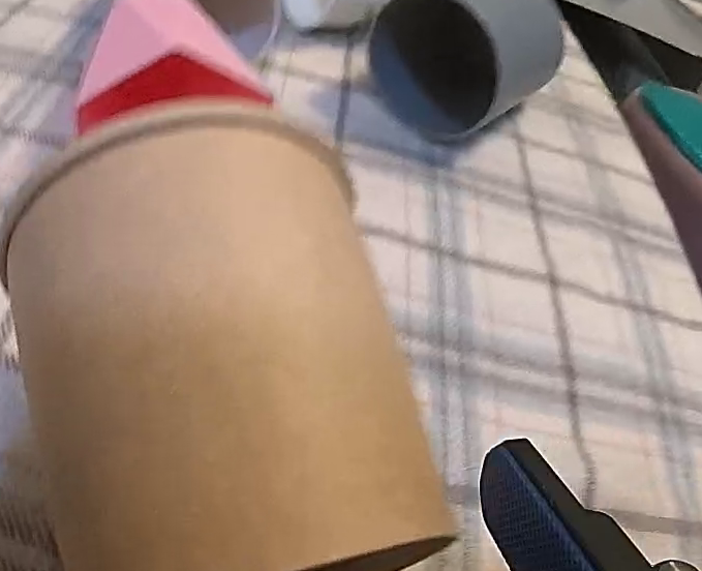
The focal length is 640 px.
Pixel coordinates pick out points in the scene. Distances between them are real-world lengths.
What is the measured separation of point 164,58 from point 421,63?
0.179m

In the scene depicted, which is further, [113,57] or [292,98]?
[292,98]

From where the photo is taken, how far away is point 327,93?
11.90 inches

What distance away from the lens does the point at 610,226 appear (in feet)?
0.963

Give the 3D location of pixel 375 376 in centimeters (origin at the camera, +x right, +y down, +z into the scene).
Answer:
(0.5, 1.6, 11.2)

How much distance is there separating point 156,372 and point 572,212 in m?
0.242

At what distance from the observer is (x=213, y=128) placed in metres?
0.120

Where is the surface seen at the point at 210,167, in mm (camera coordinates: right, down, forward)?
(-26, -22, 115)

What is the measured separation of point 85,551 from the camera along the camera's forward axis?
0.092m

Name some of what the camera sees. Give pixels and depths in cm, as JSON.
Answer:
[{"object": "grey cup", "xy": [465, 57], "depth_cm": 32.6}, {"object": "plaid-covered table", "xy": [538, 299], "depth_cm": 24.2}, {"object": "brown paper cup", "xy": [219, 376], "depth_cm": 9.7}]

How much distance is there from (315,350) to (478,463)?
0.334ft

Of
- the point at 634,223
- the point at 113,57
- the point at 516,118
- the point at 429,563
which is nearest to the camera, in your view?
the point at 429,563

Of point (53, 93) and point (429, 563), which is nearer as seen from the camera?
point (429, 563)

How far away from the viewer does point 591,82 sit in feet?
1.352

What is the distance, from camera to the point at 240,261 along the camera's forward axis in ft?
0.354

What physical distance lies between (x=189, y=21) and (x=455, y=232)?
0.131m

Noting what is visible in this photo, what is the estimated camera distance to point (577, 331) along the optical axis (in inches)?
9.33

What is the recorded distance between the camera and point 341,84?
0.312 m
